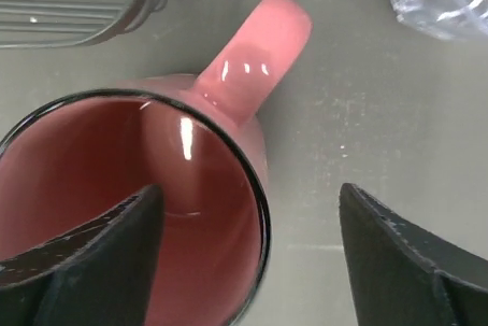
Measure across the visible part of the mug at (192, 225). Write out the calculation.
True size ≈ 7.8 cm
Opposite edges: (121, 83), (238, 318)
Size in the image = √((238 - 121)² + (318 - 83)²) = 263 px
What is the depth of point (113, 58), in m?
0.228
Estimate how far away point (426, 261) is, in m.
0.081
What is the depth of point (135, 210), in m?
0.115
